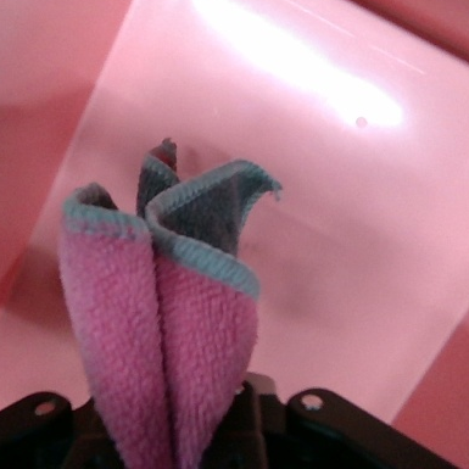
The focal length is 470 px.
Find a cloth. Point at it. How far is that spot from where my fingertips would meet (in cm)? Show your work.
Where the fingertips would meet: at (193, 350), depth ≈ 16.4 cm
Cloth: at (161, 295), depth ≈ 10.0 cm
Forward = object depth - fingertip depth = 10.0 - 16.4 = -6.4 cm
Right of the fingertips ≈ -0.3 cm
Down from the fingertips ≈ -3.5 cm
Distance = √(forward² + right² + down²) = √((-6.4)² + (-0.3)² + (-3.5)²) = 7.3 cm
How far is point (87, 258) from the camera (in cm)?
9.4
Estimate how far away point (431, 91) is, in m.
0.228
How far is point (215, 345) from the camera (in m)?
0.097
